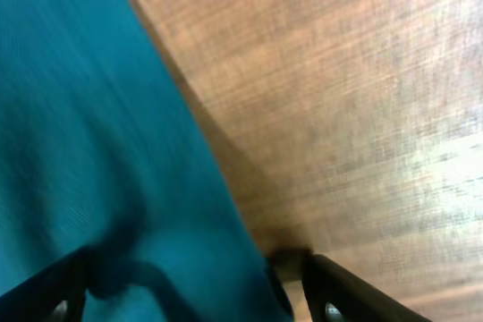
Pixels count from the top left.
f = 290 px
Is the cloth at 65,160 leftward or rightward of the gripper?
Left.
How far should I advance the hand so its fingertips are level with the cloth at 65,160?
0.012 meters.
